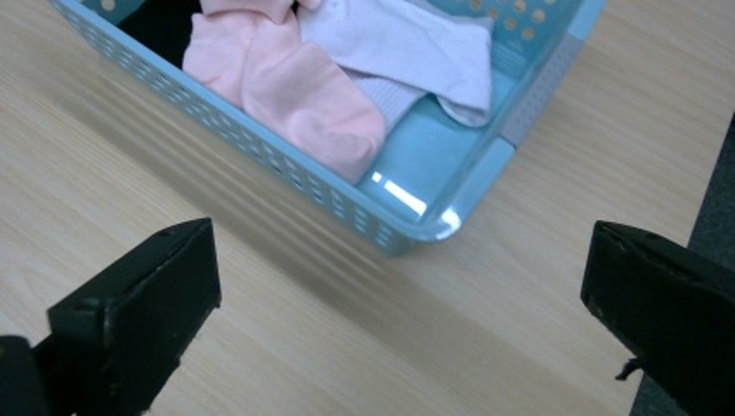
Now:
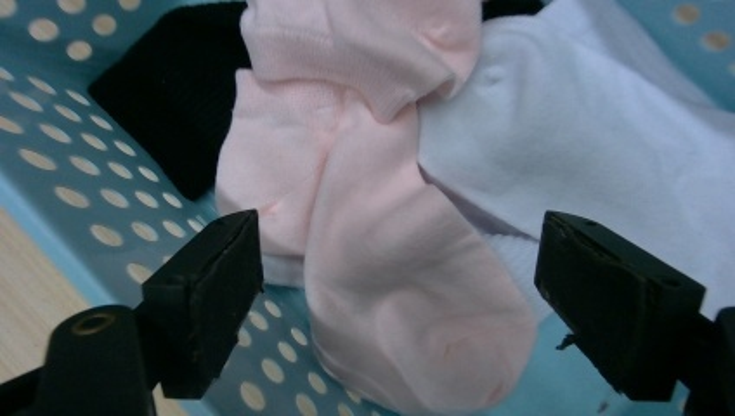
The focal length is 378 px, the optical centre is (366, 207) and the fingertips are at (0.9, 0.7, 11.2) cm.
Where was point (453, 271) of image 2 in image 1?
[328, 92]
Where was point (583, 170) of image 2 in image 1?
[386, 35]
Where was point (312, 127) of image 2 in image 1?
[239, 36]
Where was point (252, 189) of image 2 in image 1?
[206, 69]
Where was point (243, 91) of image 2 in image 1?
[197, 25]
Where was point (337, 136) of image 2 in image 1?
[253, 38]
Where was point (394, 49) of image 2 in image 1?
out of view
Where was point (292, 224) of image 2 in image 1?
[231, 83]
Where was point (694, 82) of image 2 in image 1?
[434, 6]
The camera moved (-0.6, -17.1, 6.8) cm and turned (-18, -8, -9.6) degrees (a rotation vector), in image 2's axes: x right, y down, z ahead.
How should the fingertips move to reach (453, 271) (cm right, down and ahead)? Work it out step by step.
In image 1: (328, 92)
Lens distortion: small
Without the rotation = (328, 92) rotated by (18, 8, 9.6) degrees = (413, -57)
Disparity in y = -57 - 271 = -328 px
Pixels from centre = -57 - 207 = -264 px
Depth = (focal length × move down - pixels from centre × move ahead) / disparity = (378 × (-17.1) - (-264) × 6.8) / (-328) = (-6463.8 - (-1795.2)) / (-328) = -4668.6 / (-328) = 14.2 cm
Right of the camera = (x - centre x) × depth / focal length = (453 - 366) × 14.2 / 378 = 3.3 cm
Down from the camera = (y - centre y) × depth / focal length = (271 - 207) × 14.2 / 378 = 2.4 cm
Offset = (right, down, depth) - fingertips = (3.3, 2.4, 14.2) - (0.9, 0.7, 11.2) = (2.4, 1.7, 3.0) cm
Would the fingertips close on that exact spot? no
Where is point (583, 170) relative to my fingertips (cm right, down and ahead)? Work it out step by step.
In image 1: (386, 35)
Lens distortion: small
Without the rotation = (386, 35) rotated by (18, 8, 9.6) degrees = (499, -133)
Disparity in y = -133 - 170 = -303 px
Pixels from centre = -133 - 207 = -340 px
Depth = (focal length × move down - pixels from centre × move ahead) / disparity = (378 × (-17.1) - (-340) × 6.8) / (-303) = (-6463.8 - (-2312)) / (-303) = -4151.8 / (-303) = 13.7 cm
Right of the camera = (x - centre x) × depth / focal length = (583 - 366) × 13.7 / 378 = 7.9 cm
Down from the camera = (y - centre y) × depth / focal length = (170 - 207) × 13.7 / 378 = -1.3 cm
Offset = (right, down, depth) - fingertips = (7.9, -1.3, 13.7) - (0.9, 0.7, 11.2) = (7.0, -2.0, 2.5) cm
Would the fingertips close on that exact spot? no
